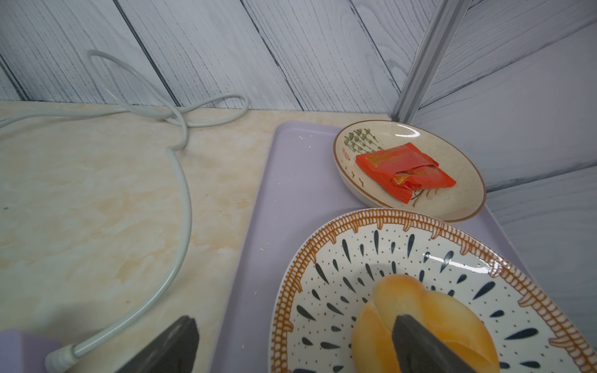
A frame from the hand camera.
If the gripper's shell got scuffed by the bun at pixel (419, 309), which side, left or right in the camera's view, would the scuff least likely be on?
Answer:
left
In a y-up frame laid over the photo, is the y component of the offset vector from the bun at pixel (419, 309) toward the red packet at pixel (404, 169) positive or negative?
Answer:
positive
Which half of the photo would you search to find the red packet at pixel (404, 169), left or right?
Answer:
right
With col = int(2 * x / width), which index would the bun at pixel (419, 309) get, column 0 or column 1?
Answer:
column 1
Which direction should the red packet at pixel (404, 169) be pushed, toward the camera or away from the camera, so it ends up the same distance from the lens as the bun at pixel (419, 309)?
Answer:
toward the camera
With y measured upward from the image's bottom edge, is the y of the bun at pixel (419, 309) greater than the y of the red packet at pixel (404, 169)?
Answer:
no
